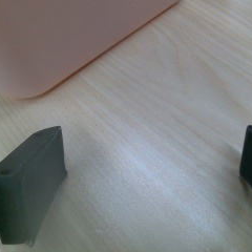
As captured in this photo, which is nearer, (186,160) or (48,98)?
(186,160)

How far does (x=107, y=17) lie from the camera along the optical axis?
0.396ft

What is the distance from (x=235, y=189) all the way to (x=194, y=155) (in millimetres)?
22

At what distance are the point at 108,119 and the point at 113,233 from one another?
5.4cm

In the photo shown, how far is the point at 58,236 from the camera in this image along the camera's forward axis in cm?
9.3

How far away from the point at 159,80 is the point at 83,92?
1.69 inches

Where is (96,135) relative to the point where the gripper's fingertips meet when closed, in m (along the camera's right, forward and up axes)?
(-0.027, 0.002, 0.002)

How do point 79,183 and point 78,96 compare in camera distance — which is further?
point 78,96

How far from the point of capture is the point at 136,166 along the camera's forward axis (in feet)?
0.35

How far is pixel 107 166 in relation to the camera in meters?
0.11

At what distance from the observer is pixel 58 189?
102mm

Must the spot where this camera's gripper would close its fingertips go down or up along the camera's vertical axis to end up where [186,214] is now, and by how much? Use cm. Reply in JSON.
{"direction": "down", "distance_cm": 3.1}

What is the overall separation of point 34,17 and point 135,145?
7.0cm

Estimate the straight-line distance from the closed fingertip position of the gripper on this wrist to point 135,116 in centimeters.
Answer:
1.5

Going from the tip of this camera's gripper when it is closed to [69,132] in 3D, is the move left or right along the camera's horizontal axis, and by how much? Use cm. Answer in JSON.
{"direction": "left", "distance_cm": 4.0}

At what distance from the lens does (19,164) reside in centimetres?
6.5

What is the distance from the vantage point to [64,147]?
11.2cm

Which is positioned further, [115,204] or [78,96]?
[78,96]

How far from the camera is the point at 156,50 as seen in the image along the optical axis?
0.459 feet

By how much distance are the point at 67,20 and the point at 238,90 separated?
0.10 meters

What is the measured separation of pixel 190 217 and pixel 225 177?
0.03 meters

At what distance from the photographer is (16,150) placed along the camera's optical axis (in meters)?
0.07

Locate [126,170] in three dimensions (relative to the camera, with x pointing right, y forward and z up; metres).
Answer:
(0.000, 0.105, -0.020)

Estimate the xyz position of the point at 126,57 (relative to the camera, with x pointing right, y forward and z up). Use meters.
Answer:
(0.000, 0.138, 0.042)

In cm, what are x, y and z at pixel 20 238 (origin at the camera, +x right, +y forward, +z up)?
(-3.0, 6.5, -3.2)
